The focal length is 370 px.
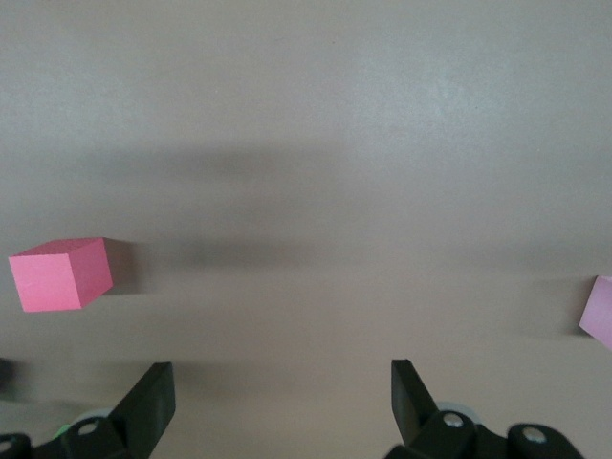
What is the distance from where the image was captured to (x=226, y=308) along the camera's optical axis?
0.42 m

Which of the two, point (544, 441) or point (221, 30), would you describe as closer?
point (544, 441)

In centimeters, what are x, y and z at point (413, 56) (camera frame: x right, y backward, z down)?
(9.9, -34.6, -16.4)

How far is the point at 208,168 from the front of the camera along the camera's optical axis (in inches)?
15.03

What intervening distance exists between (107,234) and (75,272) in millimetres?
59

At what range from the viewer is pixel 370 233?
0.39m

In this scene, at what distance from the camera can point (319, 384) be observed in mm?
444

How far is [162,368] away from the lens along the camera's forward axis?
0.14 meters

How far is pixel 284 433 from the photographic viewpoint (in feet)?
1.53

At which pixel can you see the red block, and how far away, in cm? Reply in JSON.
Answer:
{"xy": [60, 274], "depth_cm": 35.6}

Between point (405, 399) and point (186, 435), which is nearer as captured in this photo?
point (405, 399)

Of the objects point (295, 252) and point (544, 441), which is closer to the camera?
point (544, 441)

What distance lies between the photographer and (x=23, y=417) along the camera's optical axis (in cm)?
47.7

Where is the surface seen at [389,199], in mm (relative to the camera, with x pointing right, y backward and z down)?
(84, -382, -33)

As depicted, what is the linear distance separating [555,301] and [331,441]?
12.34 inches

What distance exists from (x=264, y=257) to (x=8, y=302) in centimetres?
31.4

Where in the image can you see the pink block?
(601, 311)

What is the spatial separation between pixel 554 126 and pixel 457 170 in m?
0.10

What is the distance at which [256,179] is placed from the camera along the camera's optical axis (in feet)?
1.26
